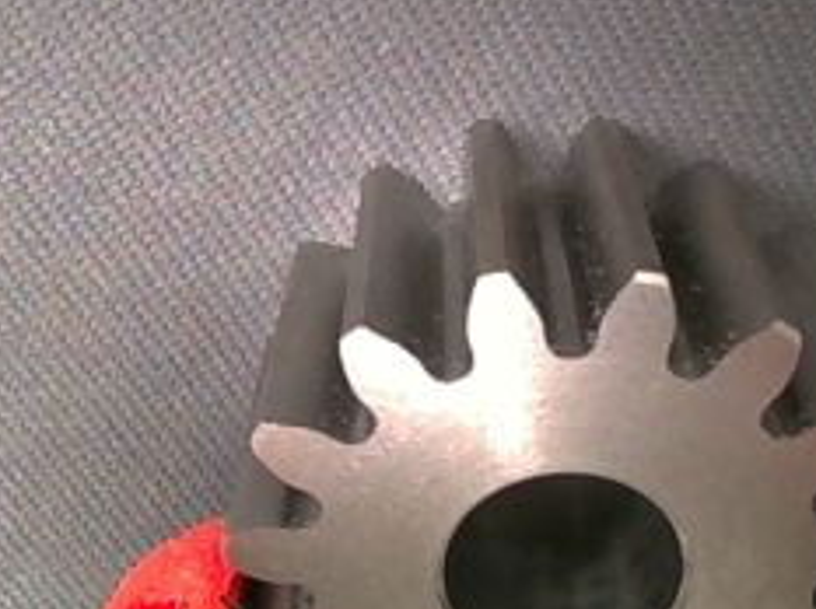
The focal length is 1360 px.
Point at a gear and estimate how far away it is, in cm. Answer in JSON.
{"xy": [642, 544], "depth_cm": 9.0}
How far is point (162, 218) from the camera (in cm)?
10.0
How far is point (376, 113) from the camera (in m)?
0.097
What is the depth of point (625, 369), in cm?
7.6
